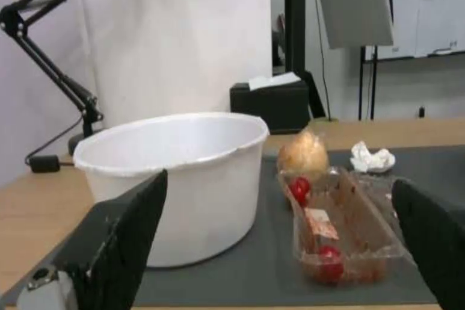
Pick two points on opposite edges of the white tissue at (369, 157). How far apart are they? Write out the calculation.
Physical size: about 7.8 cm
Opposite edges: (351, 157), (394, 157)
Apparent size = 394 - 351 = 43 px
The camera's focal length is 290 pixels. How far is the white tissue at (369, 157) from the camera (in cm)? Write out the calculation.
Distance = focal length * physical size / apparent size = 290 * 7.8 / 43 = 52.6 cm
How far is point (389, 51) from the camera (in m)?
2.71
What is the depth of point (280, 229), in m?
0.38
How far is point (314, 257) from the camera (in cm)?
27.3
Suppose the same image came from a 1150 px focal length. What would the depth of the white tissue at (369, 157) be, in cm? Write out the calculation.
Distance = focal length * physical size / apparent size = 1150 * 7.8 / 43 = 208.6 cm
